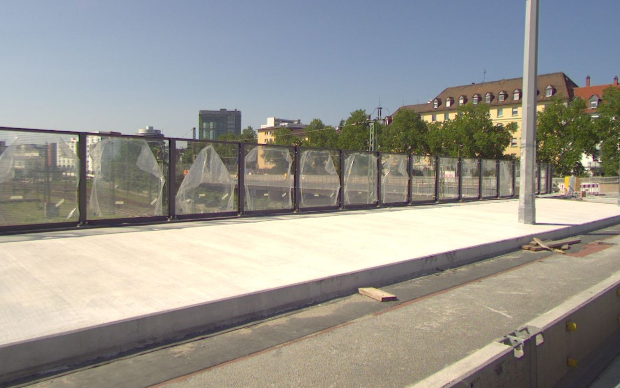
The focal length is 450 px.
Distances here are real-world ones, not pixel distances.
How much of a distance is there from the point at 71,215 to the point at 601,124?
87.0 meters

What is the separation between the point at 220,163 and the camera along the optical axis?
428 inches

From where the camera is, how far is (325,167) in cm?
1370

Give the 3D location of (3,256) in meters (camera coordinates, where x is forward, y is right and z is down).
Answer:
(5.77, -4.19, 0.83)

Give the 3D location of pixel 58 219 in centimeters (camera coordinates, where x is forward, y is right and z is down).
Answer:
(824, -485, 48)

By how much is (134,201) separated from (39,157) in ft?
7.08

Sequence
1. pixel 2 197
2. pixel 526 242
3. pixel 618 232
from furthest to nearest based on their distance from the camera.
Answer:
pixel 618 232 → pixel 526 242 → pixel 2 197

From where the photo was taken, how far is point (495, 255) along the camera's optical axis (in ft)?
30.3

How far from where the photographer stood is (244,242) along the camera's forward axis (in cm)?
766

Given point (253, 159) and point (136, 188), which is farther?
point (253, 159)

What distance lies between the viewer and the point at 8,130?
7573 millimetres

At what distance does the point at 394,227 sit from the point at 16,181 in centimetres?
771

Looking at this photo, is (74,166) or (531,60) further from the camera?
(531,60)

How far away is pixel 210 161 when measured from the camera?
10.7 m

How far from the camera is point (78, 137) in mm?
8365

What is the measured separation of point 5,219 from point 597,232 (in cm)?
1445

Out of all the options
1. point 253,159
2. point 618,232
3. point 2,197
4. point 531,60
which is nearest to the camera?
point 2,197

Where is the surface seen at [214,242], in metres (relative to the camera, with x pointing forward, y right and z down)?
(7.59, -1.63, 0.79)

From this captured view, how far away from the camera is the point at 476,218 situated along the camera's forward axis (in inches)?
518

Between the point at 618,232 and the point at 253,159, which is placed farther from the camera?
the point at 618,232

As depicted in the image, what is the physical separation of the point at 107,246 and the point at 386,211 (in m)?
8.75

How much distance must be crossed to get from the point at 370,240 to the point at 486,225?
14.7 feet

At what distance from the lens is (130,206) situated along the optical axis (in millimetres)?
9253
